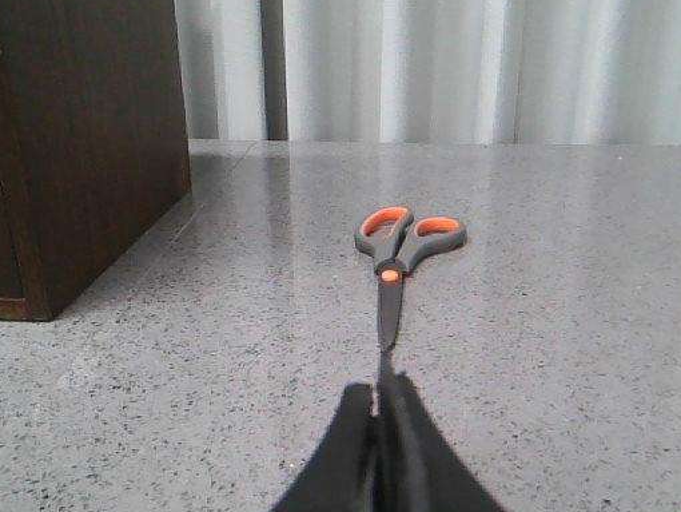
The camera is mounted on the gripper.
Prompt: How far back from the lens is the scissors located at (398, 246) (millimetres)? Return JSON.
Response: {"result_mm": 451}

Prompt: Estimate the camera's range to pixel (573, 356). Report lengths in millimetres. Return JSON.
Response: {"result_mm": 325}

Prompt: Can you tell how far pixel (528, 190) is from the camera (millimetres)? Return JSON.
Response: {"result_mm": 596}

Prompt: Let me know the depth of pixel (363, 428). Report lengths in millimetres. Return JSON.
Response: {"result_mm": 94}

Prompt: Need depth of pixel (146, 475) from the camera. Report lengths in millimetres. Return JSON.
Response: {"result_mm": 251}

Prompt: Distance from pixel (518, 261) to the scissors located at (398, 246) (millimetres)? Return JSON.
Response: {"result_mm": 82}

